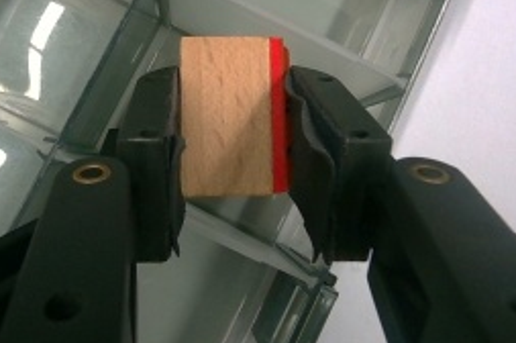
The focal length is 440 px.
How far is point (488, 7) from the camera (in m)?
0.15
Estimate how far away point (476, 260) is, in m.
0.05
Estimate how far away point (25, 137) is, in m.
0.10
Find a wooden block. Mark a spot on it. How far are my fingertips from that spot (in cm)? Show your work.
Where the fingertips would meet: at (243, 130), depth ≈ 11.2 cm
Wooden block: at (231, 66), depth ≈ 9.2 cm
Ahead = object depth − fingertip depth = 9.2 − 11.2 = -2.0 cm
Right of the fingertips ≈ -0.4 cm
Down from the fingertips ≈ -1.4 cm
Total distance = √(ahead² + right² + down²) = √((-2.0)² + (-0.4)² + (-1.4)²) = 2.5 cm
